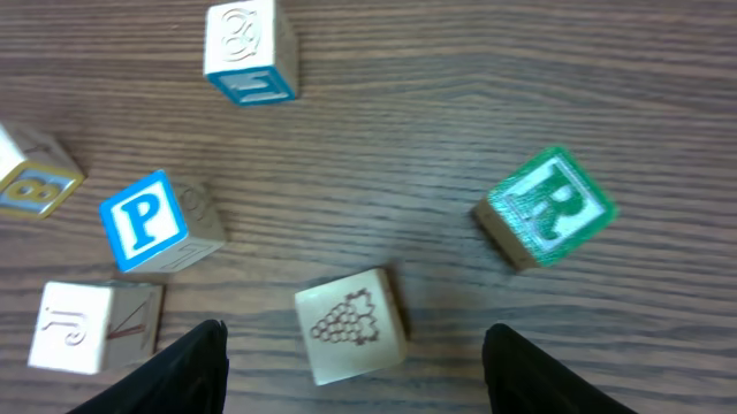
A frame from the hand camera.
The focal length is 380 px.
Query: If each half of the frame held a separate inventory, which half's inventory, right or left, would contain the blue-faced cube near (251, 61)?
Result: left
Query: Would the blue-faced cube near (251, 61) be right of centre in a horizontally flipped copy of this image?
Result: yes
